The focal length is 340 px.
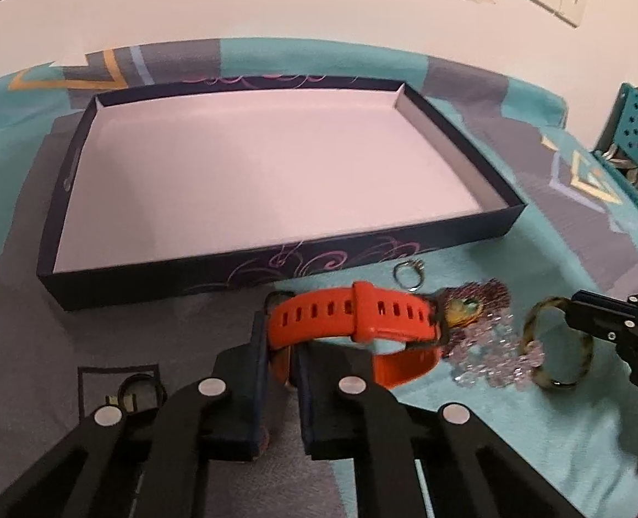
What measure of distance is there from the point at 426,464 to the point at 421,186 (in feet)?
0.692

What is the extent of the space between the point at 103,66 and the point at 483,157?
36.4 centimetres

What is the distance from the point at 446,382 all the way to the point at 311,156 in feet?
0.589

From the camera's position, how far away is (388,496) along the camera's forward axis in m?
0.050

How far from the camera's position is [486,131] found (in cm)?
33.9

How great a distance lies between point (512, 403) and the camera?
0.497 ft

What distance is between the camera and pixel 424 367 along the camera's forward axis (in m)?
0.129

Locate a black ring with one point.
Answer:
[136, 391]

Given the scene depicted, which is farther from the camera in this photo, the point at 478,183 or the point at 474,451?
the point at 478,183

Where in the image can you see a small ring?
(409, 273)

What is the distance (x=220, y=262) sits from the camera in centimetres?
14.4

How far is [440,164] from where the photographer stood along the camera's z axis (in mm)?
274

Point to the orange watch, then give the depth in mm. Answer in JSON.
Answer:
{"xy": [354, 320], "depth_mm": 96}

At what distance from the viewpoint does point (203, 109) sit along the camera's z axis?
257 millimetres

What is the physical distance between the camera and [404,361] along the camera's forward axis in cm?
13.6

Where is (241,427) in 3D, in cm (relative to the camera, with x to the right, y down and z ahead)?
(-1.7, 3.9, 6.9)

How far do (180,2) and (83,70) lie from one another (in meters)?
0.122

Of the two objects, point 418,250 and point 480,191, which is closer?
point 418,250

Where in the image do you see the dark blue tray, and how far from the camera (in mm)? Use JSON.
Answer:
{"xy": [167, 276], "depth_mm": 139}

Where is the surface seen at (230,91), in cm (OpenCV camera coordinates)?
(-7.3, -14.3, 25.7)

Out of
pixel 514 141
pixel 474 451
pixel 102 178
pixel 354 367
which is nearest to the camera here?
pixel 474 451
